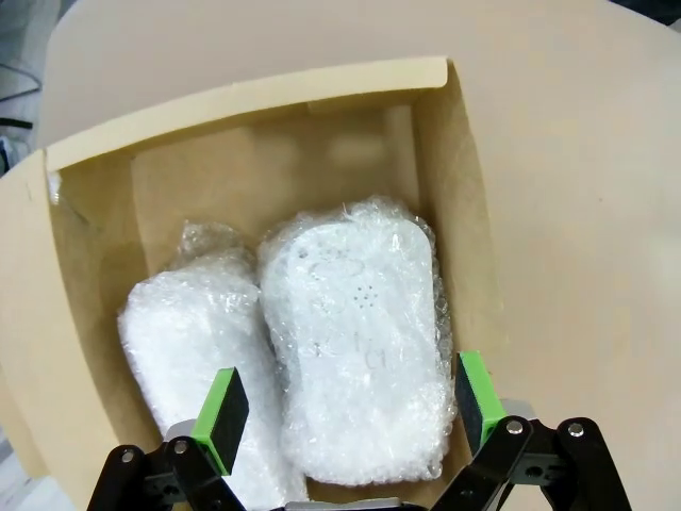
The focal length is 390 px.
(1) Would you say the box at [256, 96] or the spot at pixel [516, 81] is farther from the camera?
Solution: Probably the spot at pixel [516, 81].
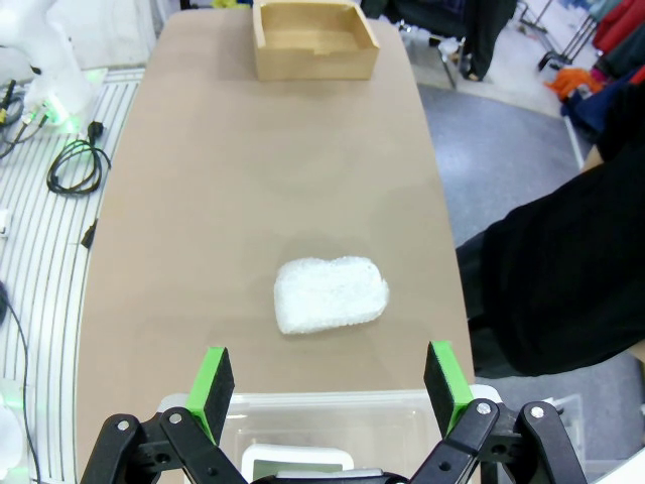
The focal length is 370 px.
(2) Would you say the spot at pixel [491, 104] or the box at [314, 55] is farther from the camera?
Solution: Probably the spot at pixel [491, 104].
